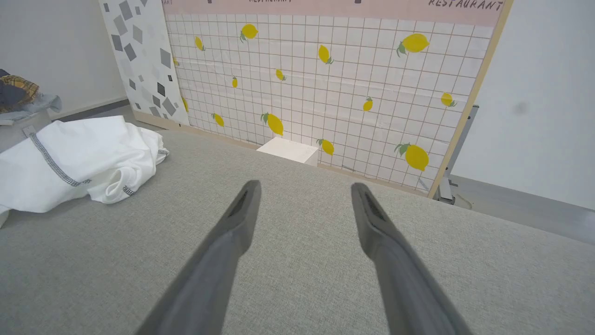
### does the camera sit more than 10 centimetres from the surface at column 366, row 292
Yes

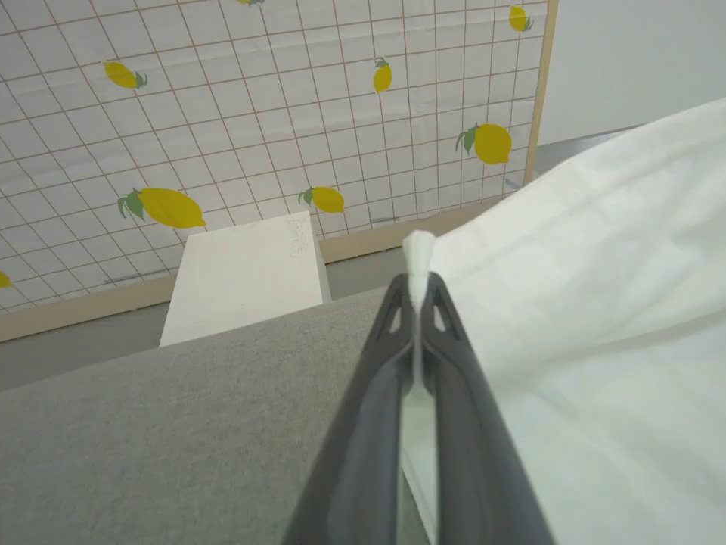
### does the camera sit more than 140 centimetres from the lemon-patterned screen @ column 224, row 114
No

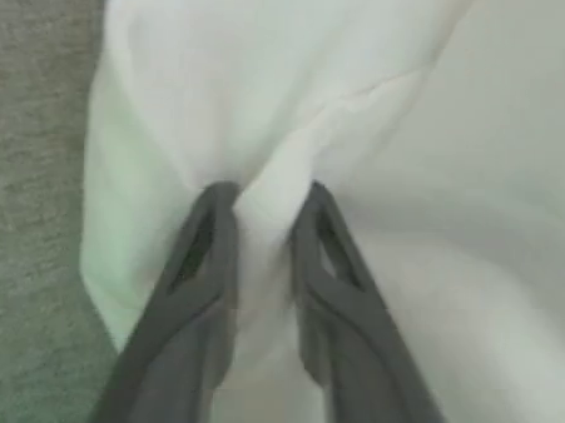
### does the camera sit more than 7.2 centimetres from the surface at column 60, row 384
Yes

